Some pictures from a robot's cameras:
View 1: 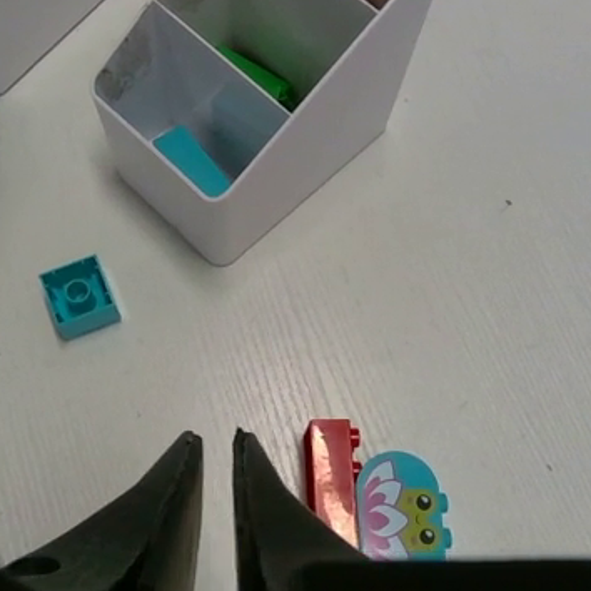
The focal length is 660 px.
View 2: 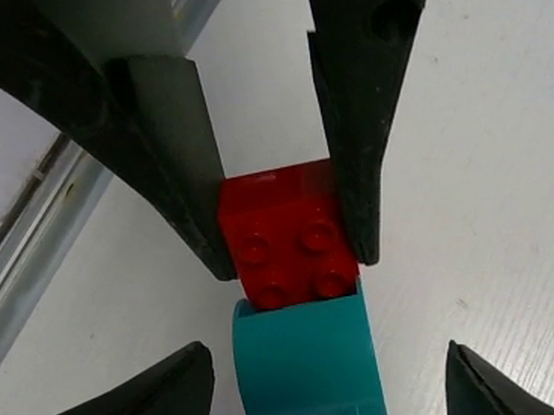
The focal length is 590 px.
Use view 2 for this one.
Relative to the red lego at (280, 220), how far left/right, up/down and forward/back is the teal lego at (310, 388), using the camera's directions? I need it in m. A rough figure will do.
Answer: 0.01 to the right / 0.04 down / 0.01 back
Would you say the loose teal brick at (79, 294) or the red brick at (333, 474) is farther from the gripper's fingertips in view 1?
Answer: loose teal brick
